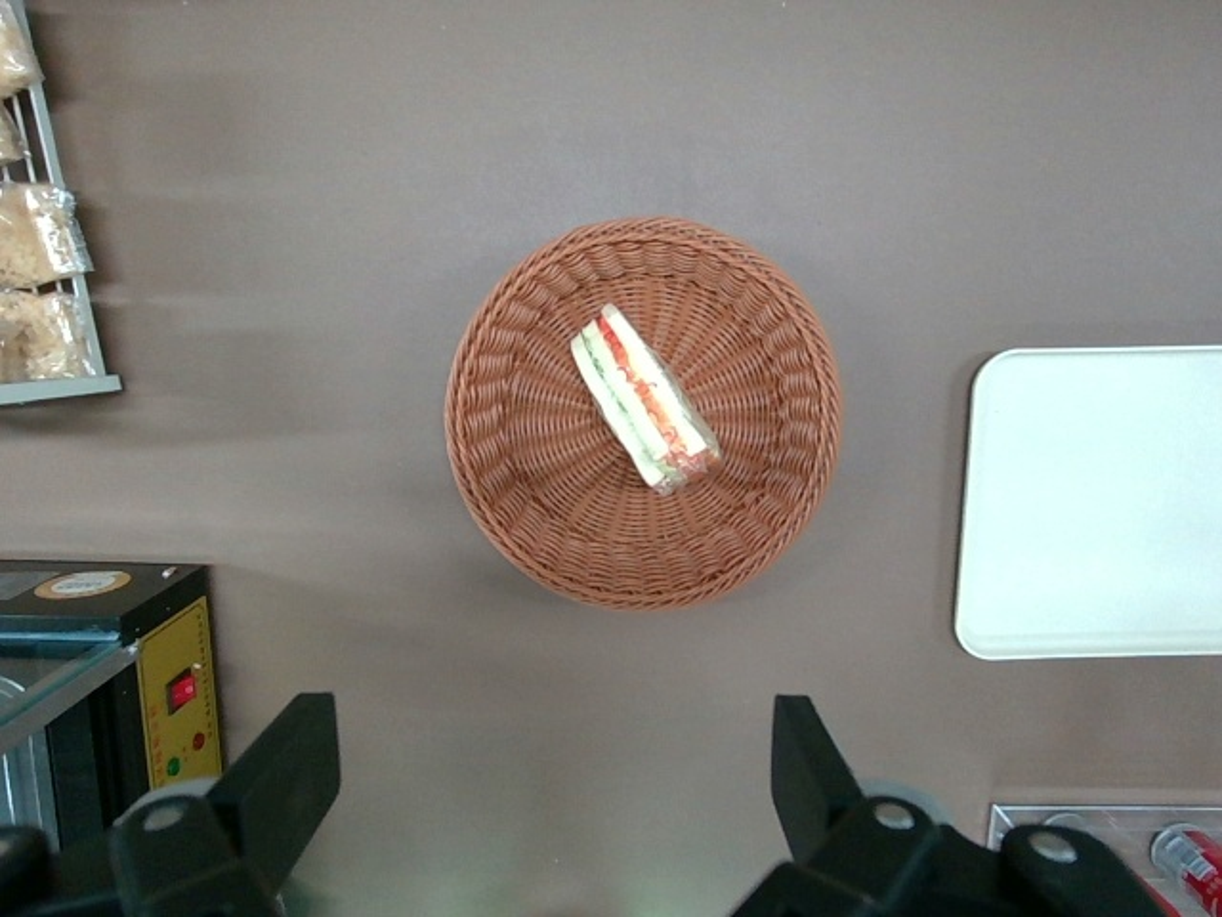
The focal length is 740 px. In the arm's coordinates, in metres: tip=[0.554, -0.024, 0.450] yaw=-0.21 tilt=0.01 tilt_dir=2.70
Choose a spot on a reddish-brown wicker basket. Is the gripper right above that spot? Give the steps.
Reddish-brown wicker basket: at (545, 476)
Spot straight below the gripper: (601, 444)
Offset right in the image ~ -0.046 m
Offset up in the image ~ -0.025 m
Image right, in the arm's axes = (cos(yaw), sin(yaw)) = (cos(-0.21), sin(-0.21)) = (0.978, -0.208)
Image up, in the arm's axes = (-sin(yaw), cos(yaw)) = (0.208, 0.978)
Move = offset right * image right + offset up * image up = -0.046 * (0.978, -0.208) + (-0.025) * (0.208, 0.978) = (-0.050, -0.015) m
Target = tip + move = (0.554, -0.024) + (-0.050, -0.015) = (0.504, -0.039) m
Length of the move = sqrt((-0.050)**2 + (-0.015)**2) = 0.052 m
Lined up (within 0.02 m)? 0.052 >= 0.02, so no
